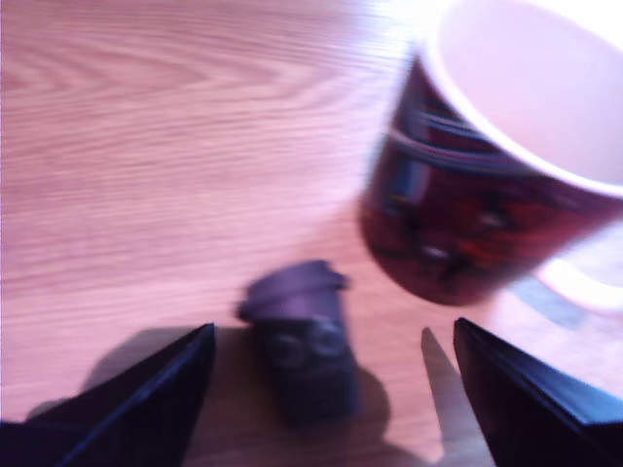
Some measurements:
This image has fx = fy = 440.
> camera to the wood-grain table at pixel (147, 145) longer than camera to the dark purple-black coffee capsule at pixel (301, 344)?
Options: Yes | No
Yes
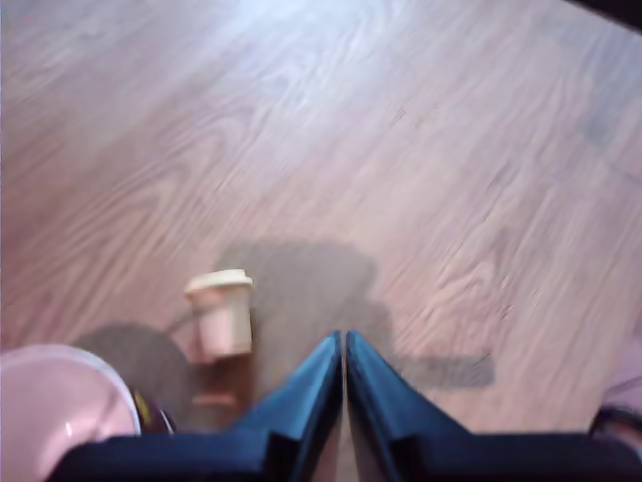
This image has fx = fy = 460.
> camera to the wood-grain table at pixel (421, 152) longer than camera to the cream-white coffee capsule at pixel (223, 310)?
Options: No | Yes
Yes
